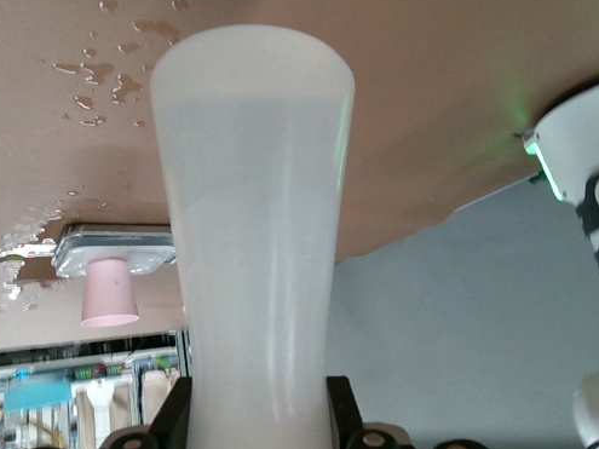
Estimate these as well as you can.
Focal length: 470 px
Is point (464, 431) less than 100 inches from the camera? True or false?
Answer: true
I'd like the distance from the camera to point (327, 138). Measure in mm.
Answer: about 147 millimeters
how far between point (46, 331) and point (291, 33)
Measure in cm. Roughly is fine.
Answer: about 150 centimeters
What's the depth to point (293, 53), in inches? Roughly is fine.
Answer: about 5 inches
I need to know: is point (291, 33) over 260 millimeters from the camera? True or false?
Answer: false
